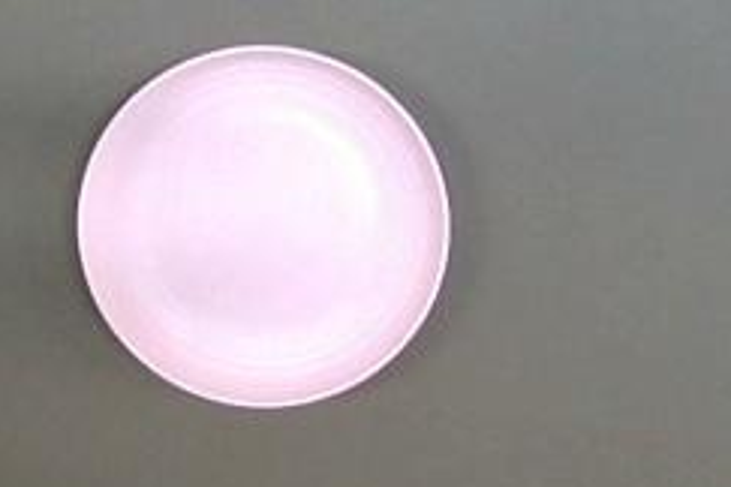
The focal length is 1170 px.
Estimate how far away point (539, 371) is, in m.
0.66
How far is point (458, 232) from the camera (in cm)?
64.3
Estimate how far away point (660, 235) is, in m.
0.64
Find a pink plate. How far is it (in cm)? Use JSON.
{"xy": [260, 208], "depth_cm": 63.4}
